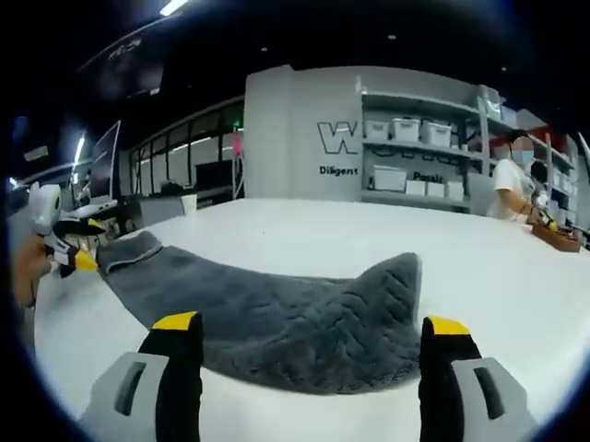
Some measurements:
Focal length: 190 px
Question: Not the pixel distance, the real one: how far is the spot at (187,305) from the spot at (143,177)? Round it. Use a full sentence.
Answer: The segment joining the spot at (187,305) and the spot at (143,177) has a length of 641 cm.

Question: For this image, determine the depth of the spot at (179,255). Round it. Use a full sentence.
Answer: The spot at (179,255) has a depth from the camera of 32 cm.

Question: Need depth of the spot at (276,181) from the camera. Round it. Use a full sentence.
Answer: The range from the camera to the spot at (276,181) is 265 cm.

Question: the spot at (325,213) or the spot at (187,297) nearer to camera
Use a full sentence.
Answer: The spot at (325,213) and the spot at (187,297) differ in depth, and the closer of them is the spot at (187,297).

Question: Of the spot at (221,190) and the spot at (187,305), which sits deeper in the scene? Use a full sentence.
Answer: Measured from the camera, the farther of the spot at (221,190) and the spot at (187,305) is the spot at (221,190).

